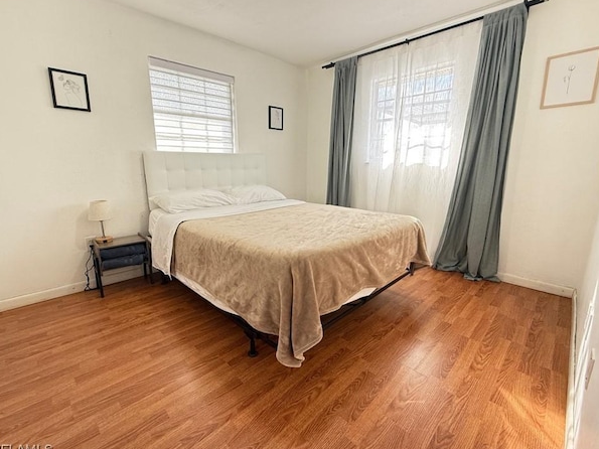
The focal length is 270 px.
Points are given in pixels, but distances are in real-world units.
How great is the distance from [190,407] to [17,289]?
7.04 ft

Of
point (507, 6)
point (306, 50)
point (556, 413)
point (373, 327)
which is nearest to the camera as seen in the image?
point (556, 413)

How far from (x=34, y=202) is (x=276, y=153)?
282 cm

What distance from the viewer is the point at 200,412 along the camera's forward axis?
4.48 feet

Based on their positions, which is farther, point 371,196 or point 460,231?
point 371,196

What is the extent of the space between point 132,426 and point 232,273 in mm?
855

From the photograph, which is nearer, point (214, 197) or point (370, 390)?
point (370, 390)

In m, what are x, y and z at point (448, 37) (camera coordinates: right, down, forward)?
(1.60, -2.01, 2.90)

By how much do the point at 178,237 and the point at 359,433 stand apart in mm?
1866

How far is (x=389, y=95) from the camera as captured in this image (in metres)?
3.42

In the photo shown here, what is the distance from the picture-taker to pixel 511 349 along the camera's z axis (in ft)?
6.00

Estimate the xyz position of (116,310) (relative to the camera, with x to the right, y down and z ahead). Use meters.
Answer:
(-1.57, 0.74, 2.32)

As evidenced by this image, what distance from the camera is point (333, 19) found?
9.22 ft

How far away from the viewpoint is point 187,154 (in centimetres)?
311

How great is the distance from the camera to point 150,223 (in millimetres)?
2831

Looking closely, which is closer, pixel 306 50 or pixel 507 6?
pixel 507 6

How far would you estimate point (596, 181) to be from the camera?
2.33 m

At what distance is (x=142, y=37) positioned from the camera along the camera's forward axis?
2.73m

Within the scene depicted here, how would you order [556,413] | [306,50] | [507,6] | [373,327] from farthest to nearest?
[306,50], [507,6], [373,327], [556,413]

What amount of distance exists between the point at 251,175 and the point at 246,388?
2.78 meters

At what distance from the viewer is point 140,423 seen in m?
1.30

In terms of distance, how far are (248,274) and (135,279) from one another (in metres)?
2.05

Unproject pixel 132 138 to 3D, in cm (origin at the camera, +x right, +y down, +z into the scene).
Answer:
(-173, -89, 279)
